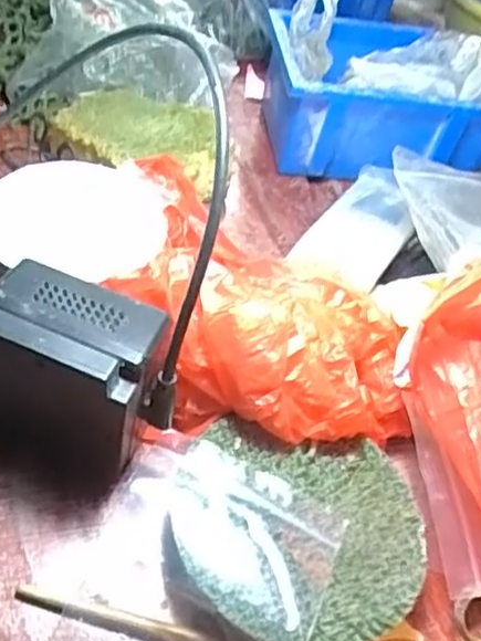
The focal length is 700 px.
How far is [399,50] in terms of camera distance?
0.559m

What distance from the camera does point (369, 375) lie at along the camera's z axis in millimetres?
368

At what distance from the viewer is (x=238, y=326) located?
317 mm

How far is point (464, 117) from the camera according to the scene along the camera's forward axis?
500mm

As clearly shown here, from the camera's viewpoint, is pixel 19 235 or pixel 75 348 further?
pixel 19 235

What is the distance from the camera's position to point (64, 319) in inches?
11.45

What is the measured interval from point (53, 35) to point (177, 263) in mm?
259

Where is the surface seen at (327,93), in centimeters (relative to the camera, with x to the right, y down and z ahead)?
(6.0, -15.6, 47.8)

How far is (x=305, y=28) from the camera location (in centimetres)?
53.3

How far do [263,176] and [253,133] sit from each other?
6.5 cm

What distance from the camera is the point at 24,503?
31.1 cm

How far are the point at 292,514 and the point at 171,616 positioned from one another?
0.212 feet

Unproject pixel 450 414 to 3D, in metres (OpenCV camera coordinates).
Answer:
(0.089, 0.040, 0.308)

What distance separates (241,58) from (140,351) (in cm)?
42.9

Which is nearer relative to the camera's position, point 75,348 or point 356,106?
point 75,348

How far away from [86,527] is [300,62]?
35.7 centimetres

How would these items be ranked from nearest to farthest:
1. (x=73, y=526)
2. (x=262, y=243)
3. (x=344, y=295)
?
(x=73, y=526)
(x=344, y=295)
(x=262, y=243)

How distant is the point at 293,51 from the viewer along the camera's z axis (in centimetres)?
50.9

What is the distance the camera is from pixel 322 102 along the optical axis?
483 millimetres

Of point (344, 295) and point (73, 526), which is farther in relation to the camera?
point (344, 295)

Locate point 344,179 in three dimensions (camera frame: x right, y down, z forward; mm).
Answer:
(79, -107, 532)

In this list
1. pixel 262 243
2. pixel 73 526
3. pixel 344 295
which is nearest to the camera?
pixel 73 526

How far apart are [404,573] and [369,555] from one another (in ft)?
0.049
